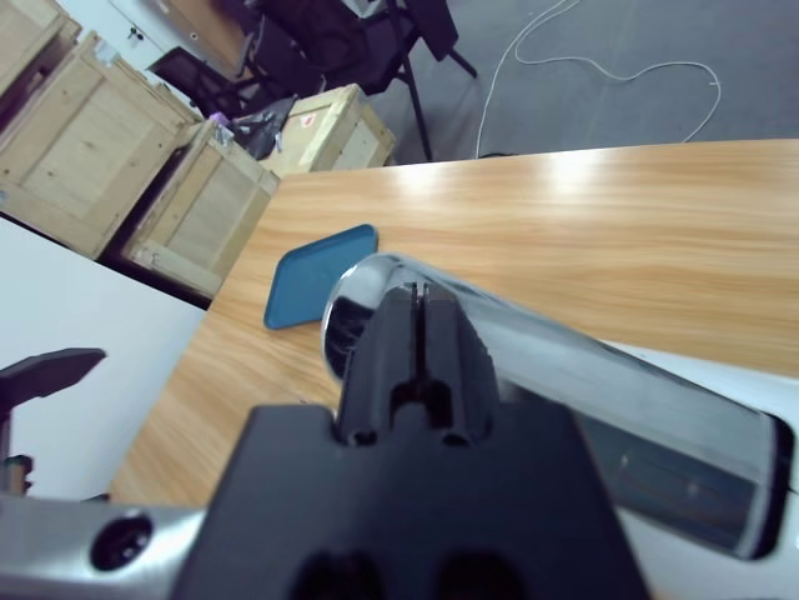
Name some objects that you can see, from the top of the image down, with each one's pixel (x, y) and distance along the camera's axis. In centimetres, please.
1. white cabinet: [136, 29]; 265.3 cm
2. black office chair: [267, 49]; 156.5 cm
3. black office chair: [206, 89]; 208.7 cm
4. wooden crate: [331, 130]; 126.2 cm
5. wooden crate: [76, 156]; 76.4 cm
6. wooden crate: [196, 226]; 96.5 cm
7. blue tray: [305, 278]; 67.5 cm

